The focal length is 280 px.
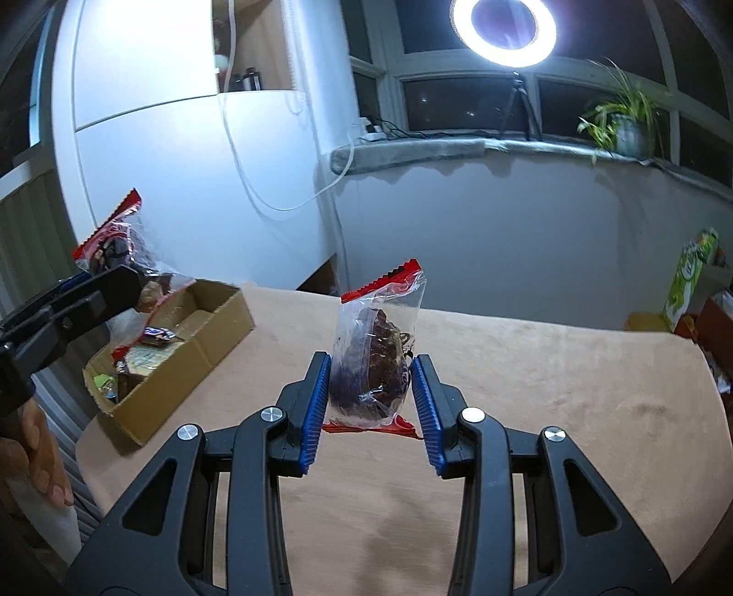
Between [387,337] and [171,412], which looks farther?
[171,412]

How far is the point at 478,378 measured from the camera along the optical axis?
0.840 feet

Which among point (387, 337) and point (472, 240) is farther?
point (472, 240)

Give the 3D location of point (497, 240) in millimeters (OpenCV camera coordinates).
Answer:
(331, -129, 660)

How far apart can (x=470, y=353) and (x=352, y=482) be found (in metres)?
0.181

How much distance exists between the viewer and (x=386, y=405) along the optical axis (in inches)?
3.81

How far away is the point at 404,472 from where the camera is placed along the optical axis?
0.188m

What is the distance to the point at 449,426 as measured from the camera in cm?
7.0

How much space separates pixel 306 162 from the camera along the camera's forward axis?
0.700 metres

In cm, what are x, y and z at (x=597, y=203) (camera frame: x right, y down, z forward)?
(56.0, -21.3, 49.4)

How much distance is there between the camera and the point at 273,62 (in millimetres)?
588

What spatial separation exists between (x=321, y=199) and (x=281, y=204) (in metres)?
0.165

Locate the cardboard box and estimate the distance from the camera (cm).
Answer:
[220,330], 32.1 cm

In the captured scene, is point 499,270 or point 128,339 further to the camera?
point 499,270

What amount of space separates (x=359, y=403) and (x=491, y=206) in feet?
2.169

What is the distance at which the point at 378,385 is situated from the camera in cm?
9.9

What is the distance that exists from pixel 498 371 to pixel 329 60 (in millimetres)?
962

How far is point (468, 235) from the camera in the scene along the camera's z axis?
2.253 feet
